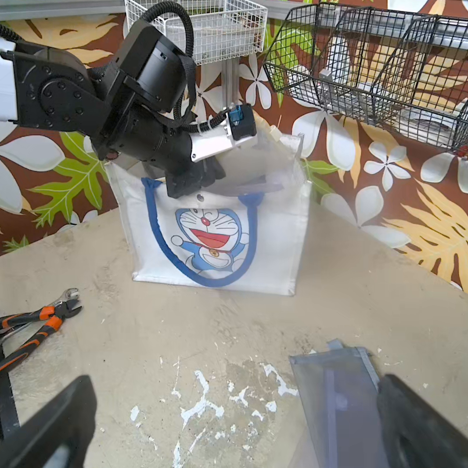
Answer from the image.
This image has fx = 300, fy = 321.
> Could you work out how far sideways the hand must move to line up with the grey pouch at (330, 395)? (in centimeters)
right 14
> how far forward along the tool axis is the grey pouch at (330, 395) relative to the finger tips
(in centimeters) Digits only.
22
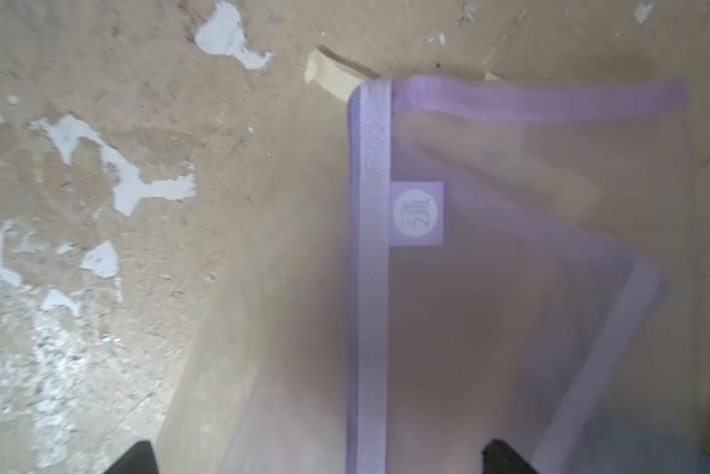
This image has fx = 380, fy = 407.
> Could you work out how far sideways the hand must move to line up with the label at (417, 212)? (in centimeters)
right 4
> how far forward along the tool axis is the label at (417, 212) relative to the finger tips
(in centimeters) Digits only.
8
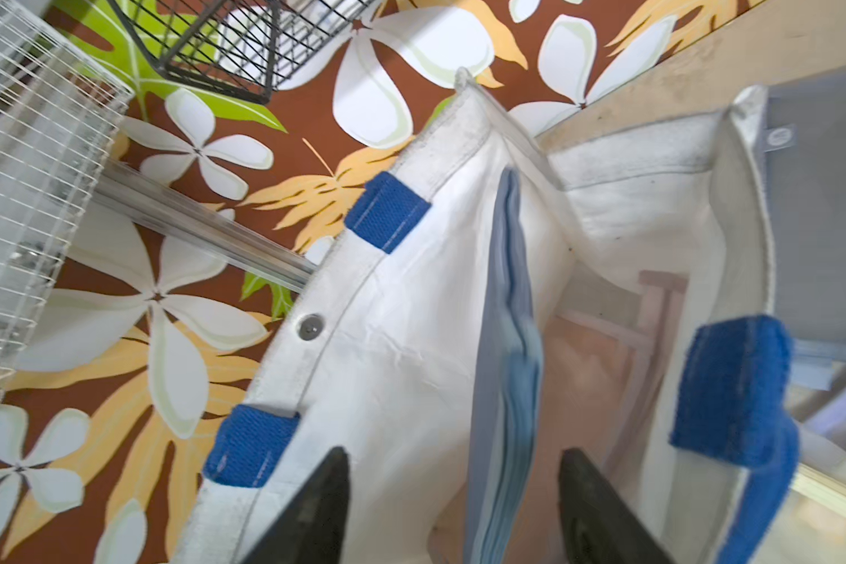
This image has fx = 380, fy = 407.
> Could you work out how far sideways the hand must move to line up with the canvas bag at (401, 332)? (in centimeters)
left 4
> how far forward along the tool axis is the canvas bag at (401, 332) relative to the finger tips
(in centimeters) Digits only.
15
